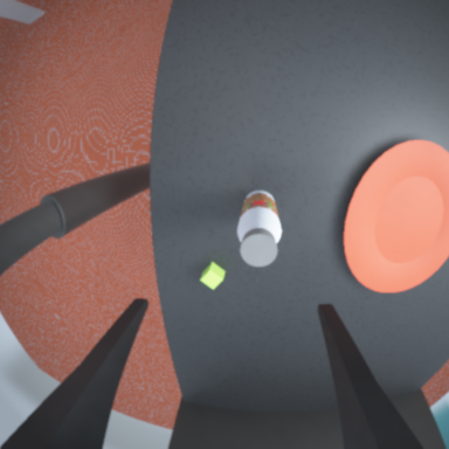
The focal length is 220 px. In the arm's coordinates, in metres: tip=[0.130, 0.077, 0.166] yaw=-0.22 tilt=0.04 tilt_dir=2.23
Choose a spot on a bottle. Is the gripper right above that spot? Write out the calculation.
Bottle: pixel (258, 220)
Spot straight below the gripper: (244, 224)
Error right in the picture ~ 0.012 m
Error up in the picture ~ 0.005 m
Picture right, in the arm's axes = (cos(yaw), sin(yaw)) = (cos(-0.22), sin(-0.22)) = (0.976, -0.218)
Picture up, in the arm's axes = (-sin(yaw), cos(yaw)) = (0.218, 0.976)
Move = error right * picture right + error up * picture up = 0.012 * (0.976, -0.218) + 0.005 * (0.218, 0.976) = (0.013, 0.002) m
Goal = tip + move = (0.130, 0.077) + (0.013, 0.002) = (0.143, 0.079) m
Length of the move = sqrt(0.013**2 + 0.002**2) = 0.013 m
Lined up (within 0.02 m)? 0.013 < 0.02, so yes
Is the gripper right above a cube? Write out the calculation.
Cube: pixel (212, 275)
Spot straight below the gripper: (244, 224)
Error right in the picture ~ -0.053 m
Error up in the picture ~ -0.109 m
Picture right, in the arm's axes = (cos(yaw), sin(yaw)) = (cos(-0.22), sin(-0.22)) = (0.976, -0.218)
Picture up, in the arm's axes = (-sin(yaw), cos(yaw)) = (0.218, 0.976)
Move = error right * picture right + error up * picture up = -0.053 * (0.976, -0.218) + (-0.109) * (0.218, 0.976) = (-0.075, -0.095) m
Goal = tip + move = (0.130, 0.077) + (-0.075, -0.095) = (0.055, -0.018) m
Length of the move = sqrt((-0.075)**2 + (-0.095)**2) = 0.121 m
Lined up (within 0.02 m)? 0.121 >= 0.02, so no
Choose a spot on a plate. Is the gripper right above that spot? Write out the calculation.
Plate: pixel (405, 216)
Spot straight below the gripper: (244, 224)
Error right in the picture ~ 0.244 m
Error up in the picture ~ -0.020 m, ignoring height (the point only appears above the landing spot because of the viewpoint)
Picture right, in the arm's axes = (cos(yaw), sin(yaw)) = (cos(-0.22), sin(-0.22)) = (0.976, -0.218)
Picture up, in the arm's axes = (-sin(yaw), cos(yaw)) = (0.218, 0.976)
Move = error right * picture right + error up * picture up = 0.244 * (0.976, -0.218) + (-0.020) * (0.218, 0.976) = (0.234, -0.073) m
Goal = tip + move = (0.130, 0.077) + (0.234, -0.073) = (0.364, 0.004) m
Length of the move = sqrt(0.234**2 + (-0.073)**2) = 0.245 m
Lined up (within 0.02 m)? 0.245 >= 0.02, so no
